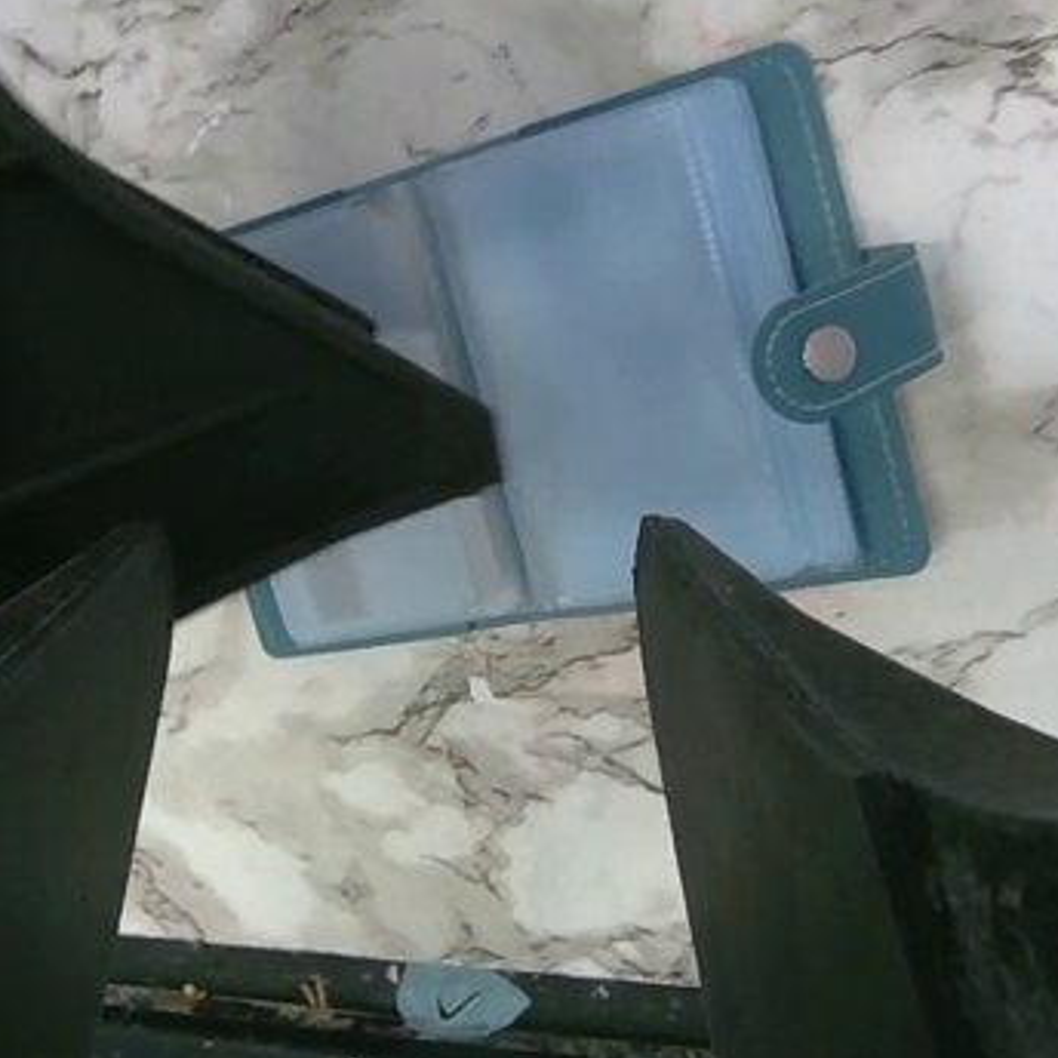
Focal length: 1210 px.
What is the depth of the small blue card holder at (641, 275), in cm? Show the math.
True span ≈ 10.5 cm
Edges: (547, 121), (613, 609)
Span in pixels = √((613 − 547)² + (609 − 121)²) = 492 px
Distance = focal length × true span / span in pixels = 1210 × 10.5 / 492 = 25.8 cm
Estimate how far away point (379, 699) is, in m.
0.294
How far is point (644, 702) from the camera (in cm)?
26.6
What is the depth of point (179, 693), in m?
0.319
